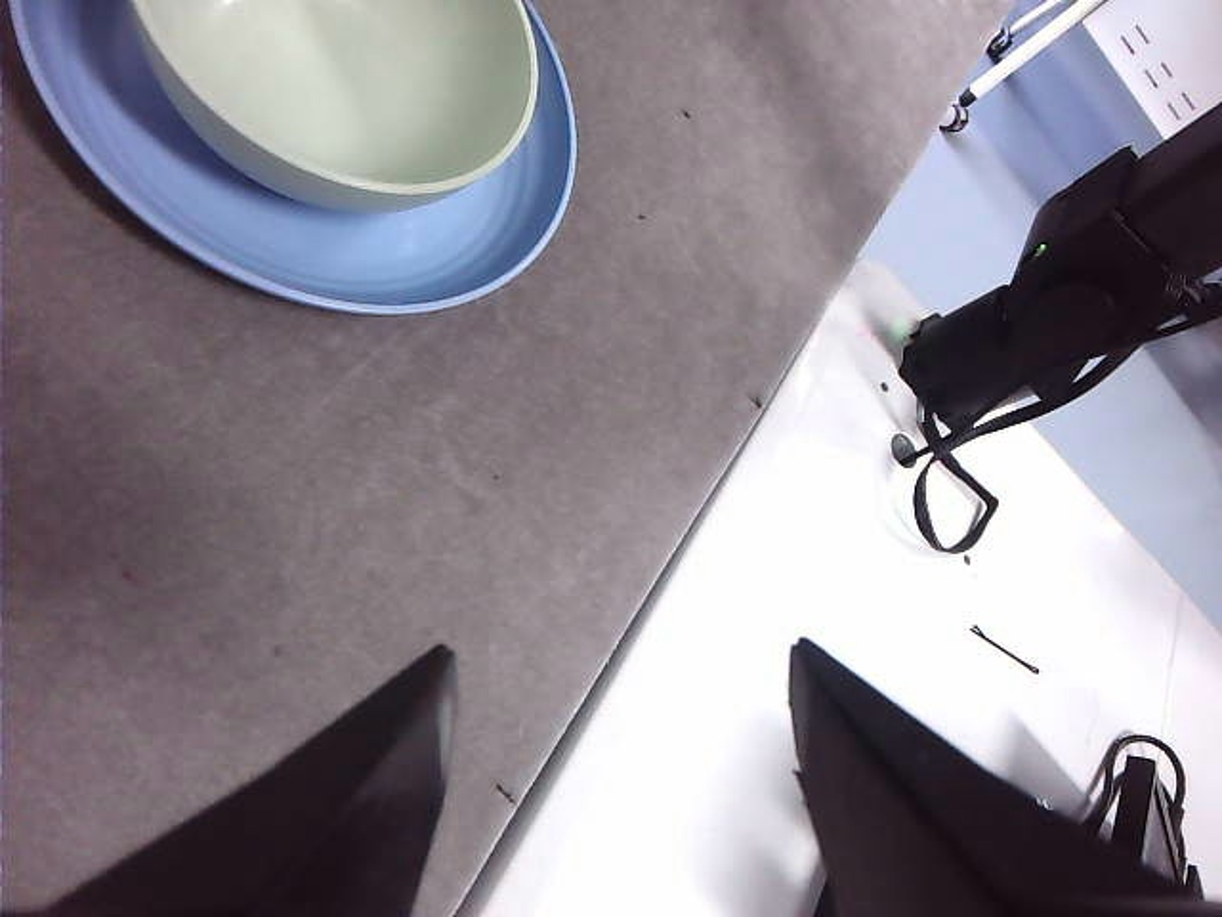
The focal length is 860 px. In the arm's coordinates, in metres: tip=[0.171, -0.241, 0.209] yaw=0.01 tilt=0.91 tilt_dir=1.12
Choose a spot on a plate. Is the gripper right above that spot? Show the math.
Plate: pixel (443, 253)
Where the gripper would land: (329, 774)
Error right in the image: about 0.014 m
Error up in the image: about 0.195 m
Image right, in the arm's axes = (cos(yaw), sin(yaw)) = (cos(0.01), sin(0.01)) = (1.000, 0.010)
Image up, in the arm's axes = (-sin(yaw), cos(yaw)) = (-0.010, 1.000)
Move = error right * image right + error up * image up = 0.014 * (1.000, 0.010) + 0.195 * (-0.010, 1.000) = (0.012, 0.195) m
Target = tip + move = (0.171, -0.241) + (0.012, 0.195) = (0.183, -0.046) m
Length of the move = sqrt(0.012^2 + 0.195^2) = 0.195 m
Lined up (within 0.02 m)? 0.195 >= 0.02, so no
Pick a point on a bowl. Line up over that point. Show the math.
Bowl: pixel (350, 104)
Where the gripper would land: (329, 774)
Error right in the image: about -0.030 m (measured parallel to the ground, though from here the point appears right of the landing spot)
Error up in the image: about 0.249 m
Image right, in the arm's axes = (cos(yaw), sin(yaw)) = (cos(0.01), sin(0.01)) = (1.000, 0.010)
Image up, in the arm's axes = (-sin(yaw), cos(yaw)) = (-0.010, 1.000)
Move = error right * image right + error up * image up = -0.030 * (1.000, 0.010) + 0.249 * (-0.010, 1.000) = (-0.032, 0.249) m
Target = tip + move = (0.171, -0.241) + (-0.032, 0.249) = (0.139, 0.008) m
Length of the move = sqrt((-0.032)^2 + 0.249^2) = 0.251 m
Lined up before moving (within 0.02 m)? 0.251 >= 0.02, so no
